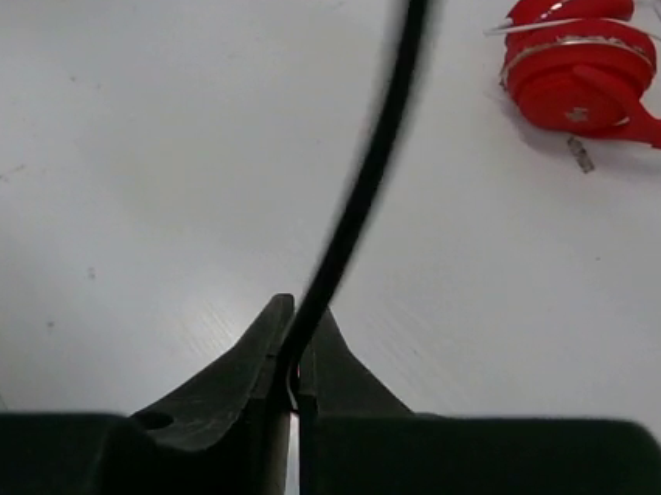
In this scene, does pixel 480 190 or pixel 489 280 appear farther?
pixel 480 190

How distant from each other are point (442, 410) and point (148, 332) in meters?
0.18

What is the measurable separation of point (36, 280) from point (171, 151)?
0.421 feet

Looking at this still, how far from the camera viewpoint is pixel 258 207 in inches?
16.23

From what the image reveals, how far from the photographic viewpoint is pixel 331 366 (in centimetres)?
9.8

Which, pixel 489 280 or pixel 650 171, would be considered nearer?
pixel 489 280

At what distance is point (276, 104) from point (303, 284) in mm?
155

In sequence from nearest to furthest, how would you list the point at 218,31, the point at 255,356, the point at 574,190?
the point at 255,356 → the point at 574,190 → the point at 218,31

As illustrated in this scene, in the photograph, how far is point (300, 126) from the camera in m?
0.45

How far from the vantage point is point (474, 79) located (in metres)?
0.46

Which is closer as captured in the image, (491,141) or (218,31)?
(491,141)

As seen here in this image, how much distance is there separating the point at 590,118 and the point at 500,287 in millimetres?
126

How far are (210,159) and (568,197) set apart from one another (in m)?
0.25

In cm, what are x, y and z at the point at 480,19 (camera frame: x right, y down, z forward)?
(12.2, -18.6, 49.2)

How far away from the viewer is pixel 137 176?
0.43 m

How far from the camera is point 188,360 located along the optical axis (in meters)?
0.36

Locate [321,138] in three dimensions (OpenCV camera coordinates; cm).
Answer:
(-0.6, -7.8, 43.8)

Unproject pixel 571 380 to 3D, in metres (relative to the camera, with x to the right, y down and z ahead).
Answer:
(0.133, 0.073, 0.338)

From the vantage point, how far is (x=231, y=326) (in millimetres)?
368

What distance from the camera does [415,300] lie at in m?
0.37

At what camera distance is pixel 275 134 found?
44.4cm

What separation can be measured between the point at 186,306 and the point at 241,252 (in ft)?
0.16

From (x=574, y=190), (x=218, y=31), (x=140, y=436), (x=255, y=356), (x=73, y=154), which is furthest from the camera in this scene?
(x=218, y=31)
